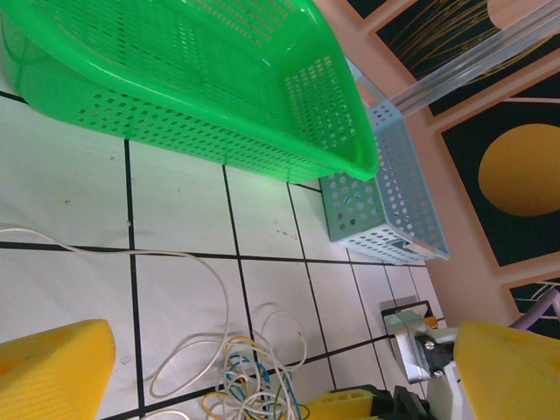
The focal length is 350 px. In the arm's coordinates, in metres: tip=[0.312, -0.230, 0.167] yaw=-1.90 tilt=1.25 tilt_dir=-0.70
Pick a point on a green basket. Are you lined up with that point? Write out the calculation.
Green basket: pixel (241, 83)
Spot straight below the gripper: (60, 396)
Error right in the picture ≈ 0.081 m
Error up in the picture ≈ 0.348 m
Picture right, in the arm's axes = (cos(yaw), sin(yaw)) = (cos(-1.90), sin(-1.90)) = (-0.323, -0.946)
Picture up, in the arm's axes = (-sin(yaw), cos(yaw)) = (0.946, -0.323)
Move = error right × picture right + error up × picture up = 0.081 × (-0.323, -0.946) + 0.348 × (0.946, -0.323) = (0.303, -0.189) m
Target = tip + move = (0.312, -0.230) + (0.303, -0.189) = (0.615, -0.419) m
Distance to move = √(0.303² + (-0.189)²) = 0.357 m
Lined up (within 0.02 m)? 0.357 ≥ 0.02, so no
